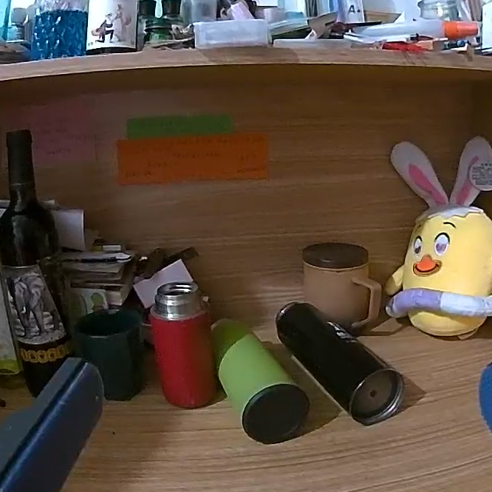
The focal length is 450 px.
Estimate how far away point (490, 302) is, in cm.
52.1
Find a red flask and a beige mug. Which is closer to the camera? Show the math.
Red flask: at (179, 317), depth ≈ 42.5 cm
Beige mug: at (338, 284), depth ≈ 58.1 cm
Comparison: 42.5 < 58.1
Closer: red flask
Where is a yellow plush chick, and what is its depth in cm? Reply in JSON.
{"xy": [453, 250], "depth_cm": 55.6}
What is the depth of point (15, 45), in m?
0.37
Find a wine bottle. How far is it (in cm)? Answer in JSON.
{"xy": [26, 233], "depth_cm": 40.4}
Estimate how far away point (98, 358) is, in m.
0.43
